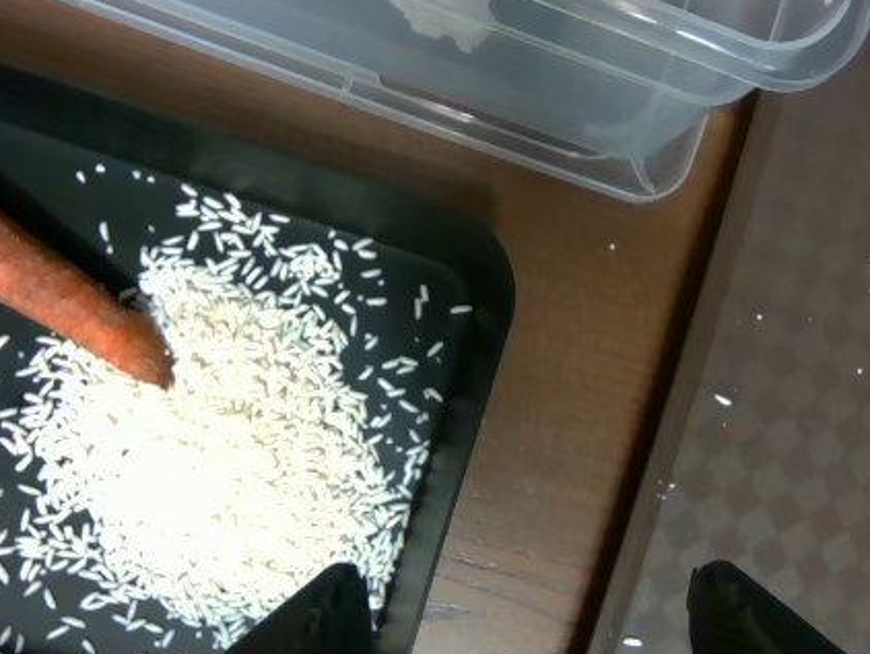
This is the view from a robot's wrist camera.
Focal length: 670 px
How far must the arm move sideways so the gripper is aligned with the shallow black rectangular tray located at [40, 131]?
15.3cm to the left.

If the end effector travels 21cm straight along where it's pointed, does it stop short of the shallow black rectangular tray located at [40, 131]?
No.

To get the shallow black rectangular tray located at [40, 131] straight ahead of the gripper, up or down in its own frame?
Up.

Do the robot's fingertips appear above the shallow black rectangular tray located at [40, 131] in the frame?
No.

